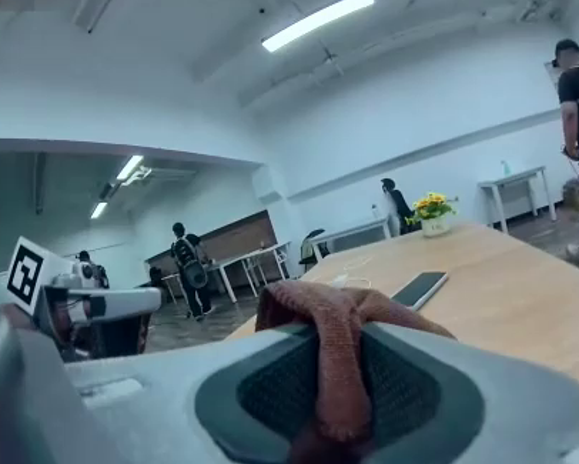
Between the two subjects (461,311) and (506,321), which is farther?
(461,311)

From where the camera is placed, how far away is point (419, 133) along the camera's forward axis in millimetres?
2423

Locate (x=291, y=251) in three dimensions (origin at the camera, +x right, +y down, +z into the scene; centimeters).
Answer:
(3.2, 34.6, 377.0)

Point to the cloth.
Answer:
(314,311)

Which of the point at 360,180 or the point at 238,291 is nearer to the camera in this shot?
the point at 360,180

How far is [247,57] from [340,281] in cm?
309.1

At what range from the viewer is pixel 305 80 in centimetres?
286.8

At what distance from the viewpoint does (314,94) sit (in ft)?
9.998

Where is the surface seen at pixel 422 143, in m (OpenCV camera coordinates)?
(1.802, -1.237, 2.436)

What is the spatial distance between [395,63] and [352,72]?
0.665 m

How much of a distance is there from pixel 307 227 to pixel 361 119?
1.994 metres

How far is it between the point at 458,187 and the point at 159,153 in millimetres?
3782

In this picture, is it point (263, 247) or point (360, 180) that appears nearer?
point (360, 180)

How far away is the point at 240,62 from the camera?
2.414 m

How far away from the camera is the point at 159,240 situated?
574.2 cm

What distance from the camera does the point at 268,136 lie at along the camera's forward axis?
3606mm

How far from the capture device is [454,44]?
1815mm

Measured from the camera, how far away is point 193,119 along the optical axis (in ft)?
8.138
